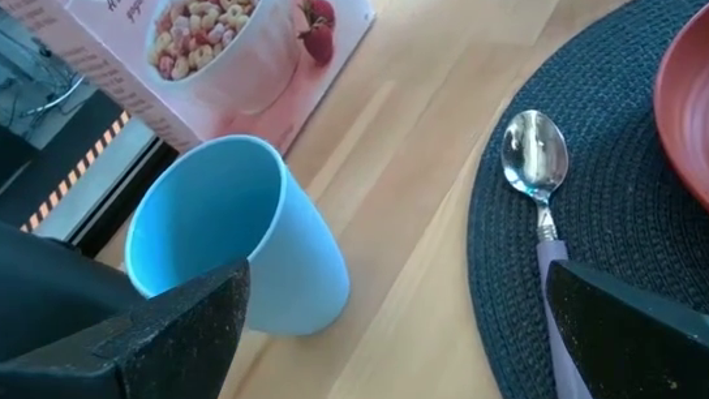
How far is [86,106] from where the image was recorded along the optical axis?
2.386 metres

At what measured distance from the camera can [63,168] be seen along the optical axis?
2.132 meters

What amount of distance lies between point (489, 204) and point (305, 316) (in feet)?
0.390

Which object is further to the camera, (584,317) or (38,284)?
(38,284)

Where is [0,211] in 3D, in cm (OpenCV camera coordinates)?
(-179.6, 6.3, 213.1)

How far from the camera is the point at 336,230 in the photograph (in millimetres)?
272

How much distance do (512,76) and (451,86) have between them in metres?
0.041

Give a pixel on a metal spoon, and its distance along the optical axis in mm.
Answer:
(536, 163), 227 mm

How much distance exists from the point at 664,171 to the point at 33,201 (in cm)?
254.9

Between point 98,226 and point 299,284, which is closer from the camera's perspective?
point 299,284

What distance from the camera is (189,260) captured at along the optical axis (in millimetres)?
203

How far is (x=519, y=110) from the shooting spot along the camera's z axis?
26.4 centimetres

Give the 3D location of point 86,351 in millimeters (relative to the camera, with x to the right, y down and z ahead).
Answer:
(-39, 22, 61)

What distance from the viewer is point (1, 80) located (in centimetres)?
234.4

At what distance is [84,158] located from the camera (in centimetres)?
210.7

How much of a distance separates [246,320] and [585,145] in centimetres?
20.4

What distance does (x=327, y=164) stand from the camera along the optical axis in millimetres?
304
